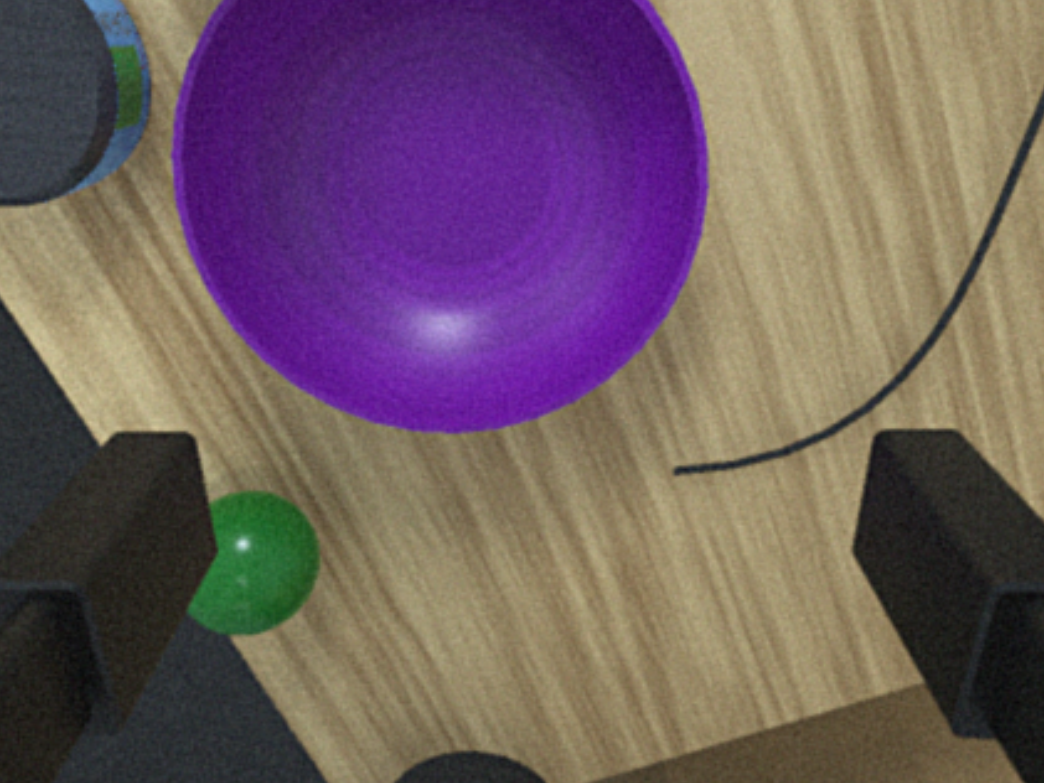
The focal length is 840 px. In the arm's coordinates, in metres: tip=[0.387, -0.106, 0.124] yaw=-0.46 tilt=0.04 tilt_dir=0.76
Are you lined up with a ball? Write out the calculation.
Ball: pixel (256, 563)
Where the gripper would land: (521, 180)
Offset right in the picture: about -0.100 m
Offset up in the picture: about -0.132 m
Picture right, in the arm's axes = (cos(yaw), sin(yaw)) = (cos(-0.46), sin(-0.46)) = (0.896, -0.444)
Picture up, in the arm's axes = (-sin(yaw), cos(yaw)) = (0.444, 0.896)
Move = offset right * picture right + offset up * picture up = -0.100 * (0.896, -0.444) + (-0.132) * (0.444, 0.896) = (-0.148, -0.074) m
Goal = tip + move = (0.387, -0.106) + (-0.148, -0.074) = (0.239, -0.180) m
Distance to move = sqrt((-0.148)^2 + (-0.074)^2) = 0.165 m
Lined up (within 0.02 m)? 0.165 >= 0.02, so no
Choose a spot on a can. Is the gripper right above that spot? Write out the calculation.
Can: pixel (6, 65)
Where the gripper would land: (521, 180)
Offset right in the picture: about -0.160 m
Offset up in the picture: about 0.043 m
Picture right, in the arm's axes = (cos(yaw), sin(yaw)) = (cos(-0.46), sin(-0.46)) = (0.896, -0.444)
Picture up, in the arm's axes = (-sin(yaw), cos(yaw)) = (0.444, 0.896)
Move = offset right * picture right + offset up * picture up = -0.160 * (0.896, -0.444) + 0.043 * (0.444, 0.896) = (-0.124, 0.110) m
Goal = tip + move = (0.387, -0.106) + (-0.124, 0.110) = (0.263, 0.004) m
Distance to move = sqrt((-0.124)^2 + 0.110^2) = 0.166 m
Lined up (within 0.02 m)? 0.166 >= 0.02, so no
